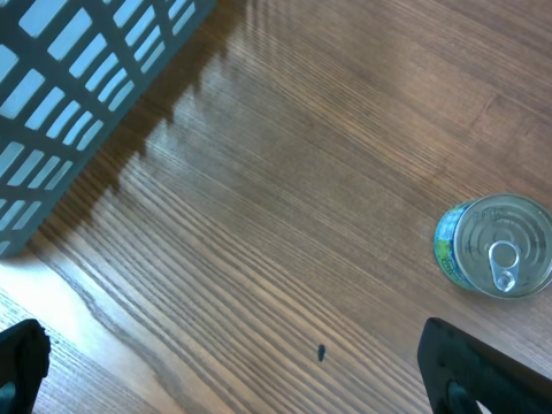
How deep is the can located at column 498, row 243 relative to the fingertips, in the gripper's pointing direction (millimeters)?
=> I'd say 156 millimeters.
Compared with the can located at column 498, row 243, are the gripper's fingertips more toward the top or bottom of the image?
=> The gripper's fingertips are nearer the bottom of the image than the can located at column 498, row 243.
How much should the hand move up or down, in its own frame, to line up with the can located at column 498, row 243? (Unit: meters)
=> The gripper should go 0.067 meters down.
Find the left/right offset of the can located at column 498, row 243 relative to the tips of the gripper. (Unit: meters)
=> About 0.190 meters to the right, I think.
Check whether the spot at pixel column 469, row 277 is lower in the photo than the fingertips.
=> No.
